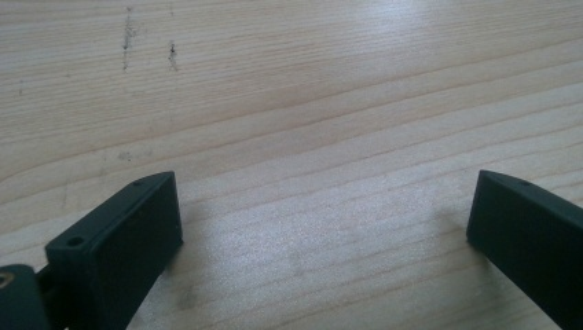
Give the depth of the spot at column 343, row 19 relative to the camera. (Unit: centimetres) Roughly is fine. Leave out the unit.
14
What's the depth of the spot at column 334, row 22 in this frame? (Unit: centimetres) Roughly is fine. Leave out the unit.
14
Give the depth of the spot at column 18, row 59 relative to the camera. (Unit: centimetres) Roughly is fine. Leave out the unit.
13
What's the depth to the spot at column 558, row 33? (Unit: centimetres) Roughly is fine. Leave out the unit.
14
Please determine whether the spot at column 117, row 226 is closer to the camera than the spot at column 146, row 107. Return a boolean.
True
